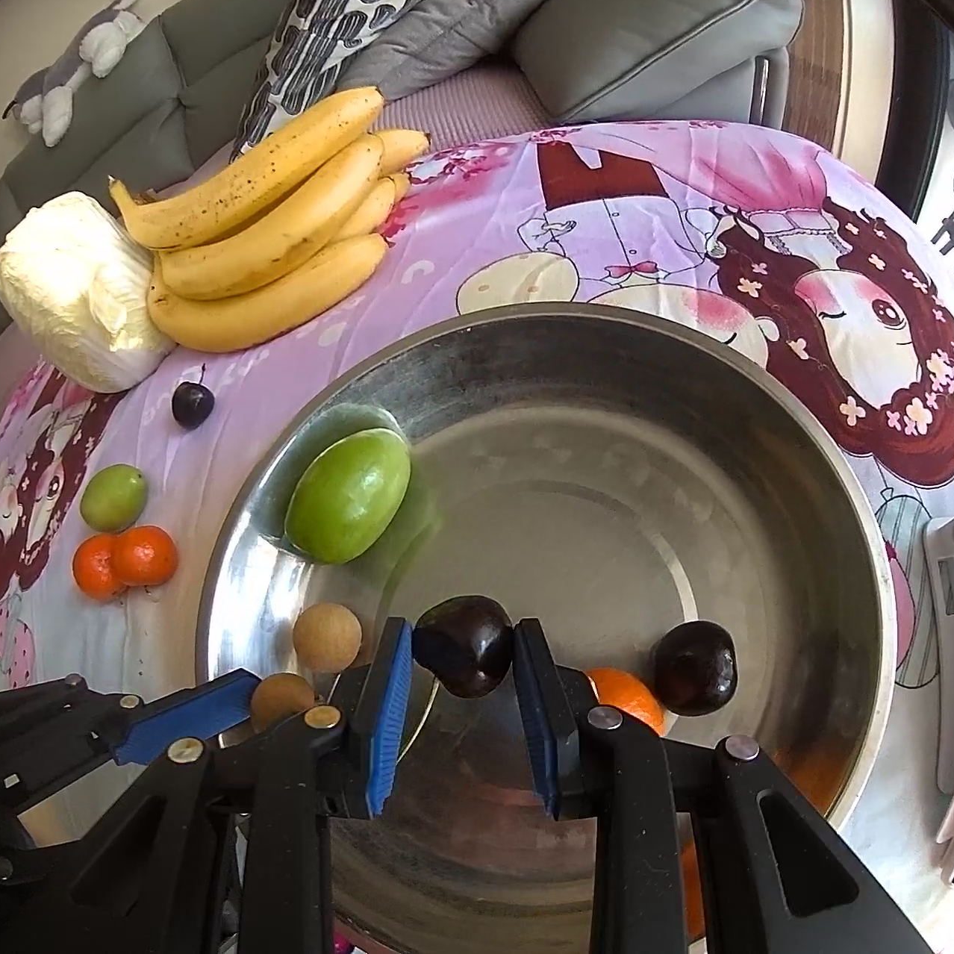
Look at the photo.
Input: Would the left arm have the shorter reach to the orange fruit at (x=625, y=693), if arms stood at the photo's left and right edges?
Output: No
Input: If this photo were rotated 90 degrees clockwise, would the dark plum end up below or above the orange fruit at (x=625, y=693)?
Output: Above
